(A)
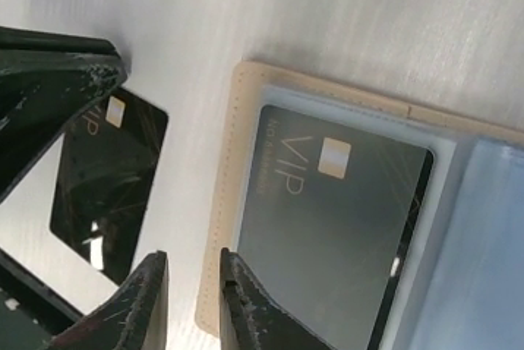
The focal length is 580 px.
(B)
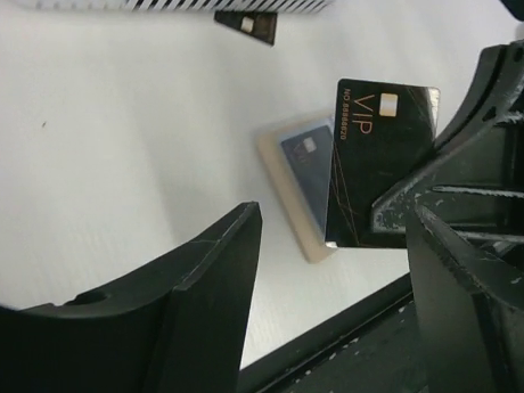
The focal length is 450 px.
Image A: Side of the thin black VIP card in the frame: left.
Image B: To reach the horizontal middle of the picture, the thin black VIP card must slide left.
